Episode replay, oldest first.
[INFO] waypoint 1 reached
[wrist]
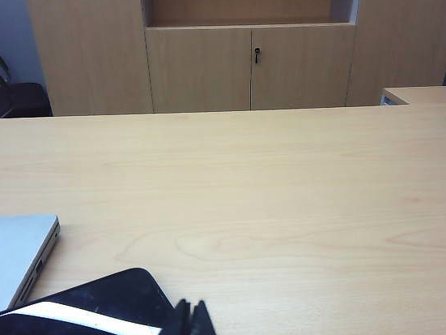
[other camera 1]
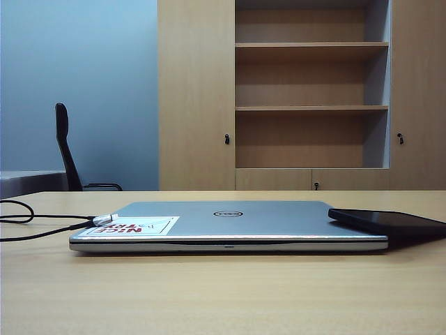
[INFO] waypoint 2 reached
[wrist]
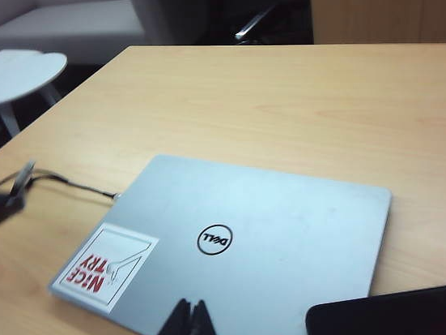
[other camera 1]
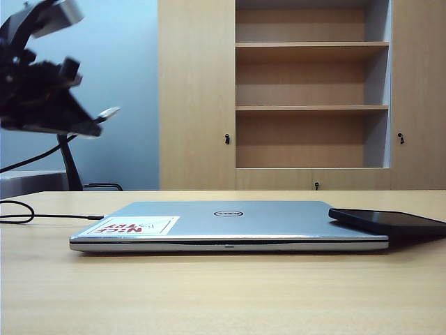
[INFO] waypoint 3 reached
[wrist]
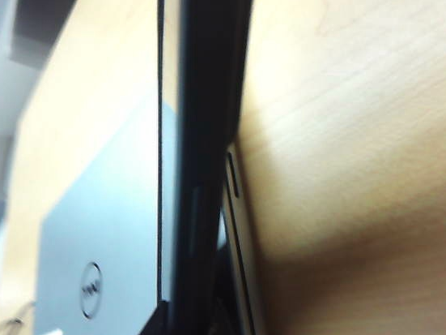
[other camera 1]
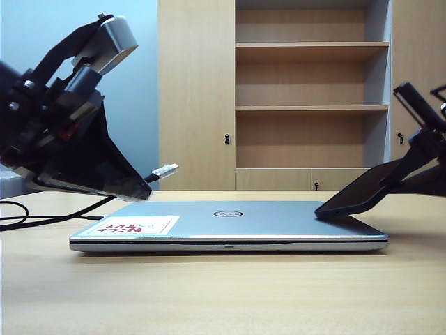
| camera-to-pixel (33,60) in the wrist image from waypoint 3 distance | 1.895 meters |
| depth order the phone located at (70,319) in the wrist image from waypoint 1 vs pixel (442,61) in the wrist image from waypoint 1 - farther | pixel (442,61) in the wrist image from waypoint 1 |
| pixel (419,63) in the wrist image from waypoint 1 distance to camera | 1.901 meters |
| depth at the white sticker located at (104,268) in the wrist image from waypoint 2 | 0.408 meters |
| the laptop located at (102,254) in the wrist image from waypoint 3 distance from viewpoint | 0.250 meters |
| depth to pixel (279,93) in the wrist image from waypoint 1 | 1.931 meters |
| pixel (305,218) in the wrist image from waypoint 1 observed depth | 0.399 meters |
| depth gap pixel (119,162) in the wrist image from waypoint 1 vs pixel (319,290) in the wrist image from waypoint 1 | 0.224 meters |
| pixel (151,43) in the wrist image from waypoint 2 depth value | 2.143 meters |
